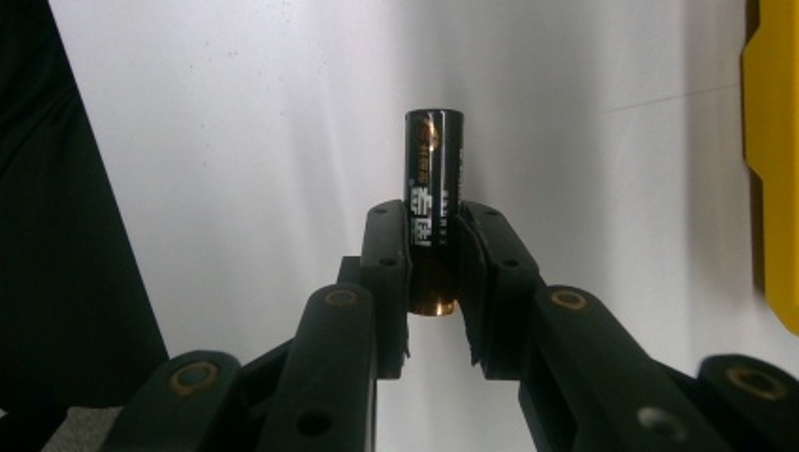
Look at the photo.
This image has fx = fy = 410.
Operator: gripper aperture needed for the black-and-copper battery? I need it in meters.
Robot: 0.012
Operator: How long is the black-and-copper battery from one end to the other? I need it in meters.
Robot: 0.049
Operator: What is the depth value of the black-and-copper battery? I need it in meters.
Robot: 0.093
